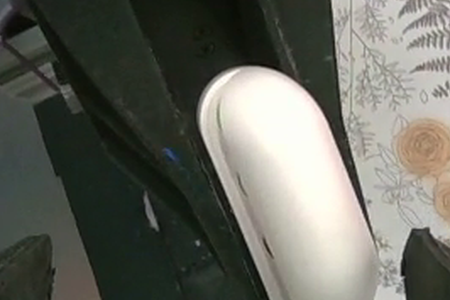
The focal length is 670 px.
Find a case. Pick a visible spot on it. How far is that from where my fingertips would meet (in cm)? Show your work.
Where the fingertips would meet: pixel (227, 250), depth ≈ 14.9 cm
Case: pixel (293, 200), depth ≈ 14.6 cm
Forward = object depth − fingertip depth = 14.6 − 14.9 = -0.3 cm
Right of the fingertips ≈ 1.4 cm
Down from the fingertips ≈ -1.1 cm
Total distance = √(forward² + right² + down²) = √((-0.3)² + 1.4² + (-1.1)²) = 1.8 cm
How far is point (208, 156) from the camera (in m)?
0.160
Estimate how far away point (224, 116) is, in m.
0.153
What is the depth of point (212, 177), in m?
0.162
